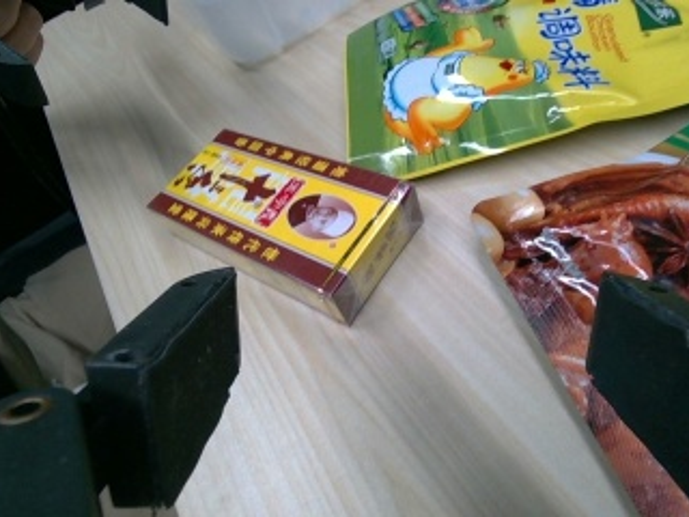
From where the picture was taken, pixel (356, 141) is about 9in away.
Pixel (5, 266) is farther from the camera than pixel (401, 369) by 40in.
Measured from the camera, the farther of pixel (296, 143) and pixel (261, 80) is pixel (261, 80).
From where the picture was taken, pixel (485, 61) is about 9in away.
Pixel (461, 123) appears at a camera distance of 8in.
